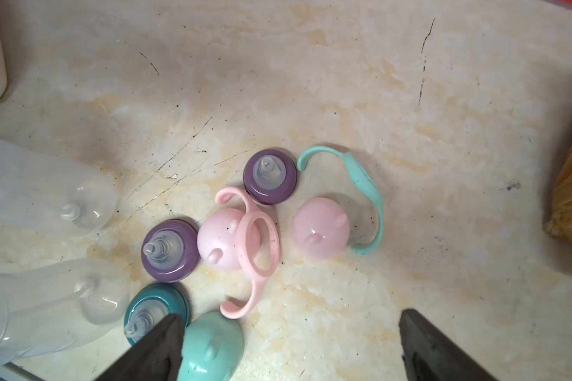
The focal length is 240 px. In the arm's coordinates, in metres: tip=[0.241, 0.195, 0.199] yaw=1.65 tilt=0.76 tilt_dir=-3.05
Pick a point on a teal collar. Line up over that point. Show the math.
Teal collar: at (154, 308)
Where the gripper would land: (292, 294)
Offset right in the picture ≈ -0.144 m
Offset up in the picture ≈ -0.012 m
Picture right, in the arm's axes = (cos(yaw), sin(yaw)) = (cos(1.65), sin(1.65)) = (-0.079, 0.997)
Picture up, in the arm's axes = (-sin(yaw), cos(yaw)) = (-0.997, -0.079)
Move = offset right · picture right + offset up · picture up = -0.144 · (-0.079, 0.997) + (-0.012) · (-0.997, -0.079) = (0.023, -0.143) m
Target = tip + move = (0.241, 0.195) + (0.023, -0.143) = (0.264, 0.052) m
Length of the move = √(0.023² + (-0.143)²) = 0.145 m
Lined up to begin with (within 0.02 m)? 0.145 ≥ 0.02, so no
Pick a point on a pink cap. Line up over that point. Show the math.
Pink cap: at (219, 239)
Where the gripper would land: (292, 294)
Offset right in the picture ≈ -0.073 m
Offset up in the picture ≈ 0.051 m
Picture right, in the arm's axes = (cos(yaw), sin(yaw)) = (cos(1.65), sin(1.65)) = (-0.079, 0.997)
Picture up, in the arm's axes = (-sin(yaw), cos(yaw)) = (-0.997, -0.079)
Move = offset right · picture right + offset up · picture up = -0.073 · (-0.079, 0.997) + 0.051 · (-0.997, -0.079) = (-0.045, -0.077) m
Target = tip + move = (0.241, 0.195) + (-0.045, -0.077) = (0.196, 0.118) m
Length of the move = √((-0.045)² + (-0.077)²) = 0.089 m
Lined up to begin with (within 0.02 m)? 0.089 ≥ 0.02, so no
